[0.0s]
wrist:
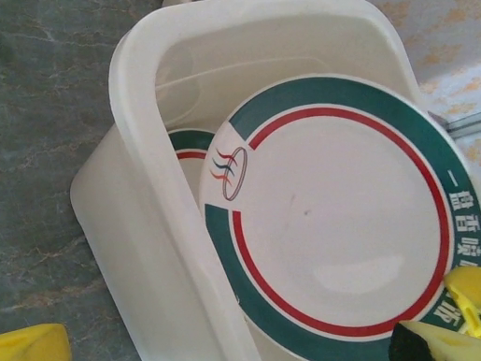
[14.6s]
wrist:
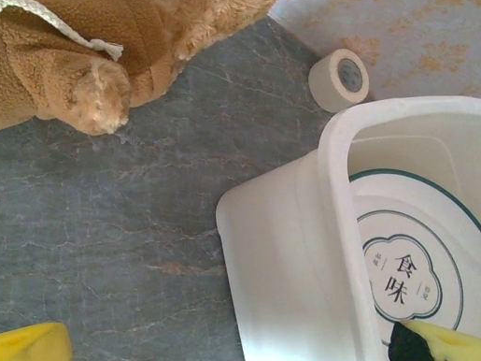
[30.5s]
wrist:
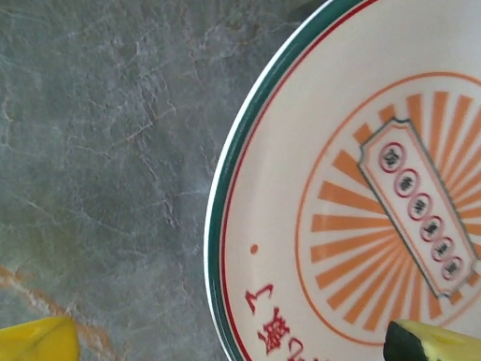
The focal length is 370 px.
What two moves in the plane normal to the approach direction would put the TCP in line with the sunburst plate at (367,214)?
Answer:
52 millimeters to the right; 9 millimeters up.
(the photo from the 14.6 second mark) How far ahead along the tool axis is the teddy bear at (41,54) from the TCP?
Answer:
151 millimeters.
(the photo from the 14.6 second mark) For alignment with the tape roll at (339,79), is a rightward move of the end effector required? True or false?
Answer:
True.
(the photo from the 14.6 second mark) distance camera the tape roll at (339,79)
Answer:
428 millimeters.
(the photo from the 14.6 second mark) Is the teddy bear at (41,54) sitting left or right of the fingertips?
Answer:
Left.
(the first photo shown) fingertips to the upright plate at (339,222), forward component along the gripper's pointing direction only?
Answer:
126 millimeters.
